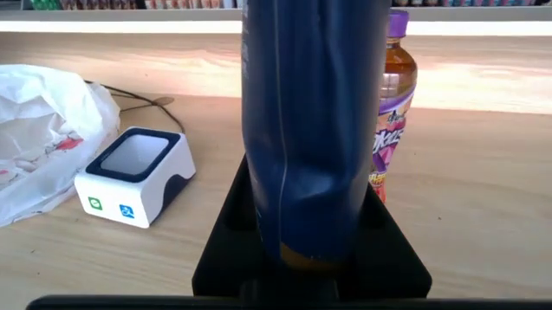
Prompt: Could you tell me how far apart the scanner @ 135,175 and point 396,268 really are?
Response: 31.0 centimetres.

Prompt: Is there a bottle in view? Yes or no?
Response: Yes.

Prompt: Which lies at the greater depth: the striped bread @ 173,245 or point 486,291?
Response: No striped bread in view.

Prompt: Locate a tube and estimate the distance from the camera (centimetres).
Response: 307,129, 5.2 centimetres

